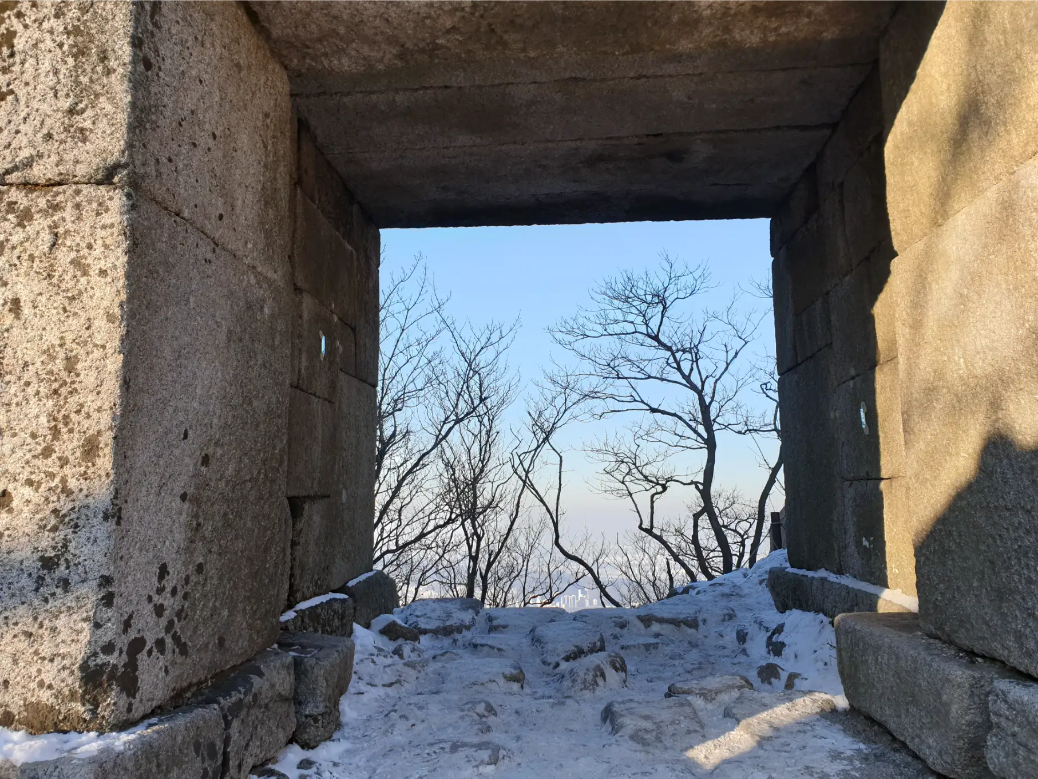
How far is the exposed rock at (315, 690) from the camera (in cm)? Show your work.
Edges: (312, 633), (312, 748)
Real size ≈ 34.9 cm
Size in the image = 748 - 633 = 115 px
Focal length ≈ 750 px
Depth = focal length * real size / size in the image = 750 * 34.9 / 115 = 227.6 cm
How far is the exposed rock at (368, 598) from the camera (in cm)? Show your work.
Edges: (353, 618), (397, 594)
Real size ≈ 24.7 cm
Size in the image = sqrt((397 - 353)^2 + (618 - 594)^2) = 50 px
Depth = focal length * real size / size in the image = 750 * 24.7 / 50 = 370.5 cm
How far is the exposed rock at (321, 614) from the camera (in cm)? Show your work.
Edges: (280, 616), (352, 623)
Real size ≈ 28.6 cm
Size in the image = sqrt((352 - 280)^2 + (623 - 616)^2) = 72 px
Depth = focal length * real size / size in the image = 750 * 28.6 / 72 = 297.9 cm
